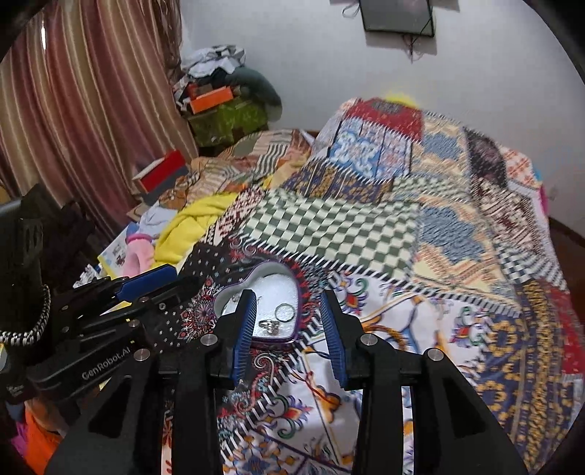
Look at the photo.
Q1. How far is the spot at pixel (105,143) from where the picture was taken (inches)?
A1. The camera is 42.6 inches from the spot at pixel (105,143).

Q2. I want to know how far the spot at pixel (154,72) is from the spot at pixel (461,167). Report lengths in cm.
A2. Around 193.4 centimetres.

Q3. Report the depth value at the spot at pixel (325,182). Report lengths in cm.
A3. 48.0 centimetres from the camera.

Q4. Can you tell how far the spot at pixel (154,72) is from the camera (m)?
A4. About 1.131 metres from the camera.

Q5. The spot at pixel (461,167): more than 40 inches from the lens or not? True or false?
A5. False.

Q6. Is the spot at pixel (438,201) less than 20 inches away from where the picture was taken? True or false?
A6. True.

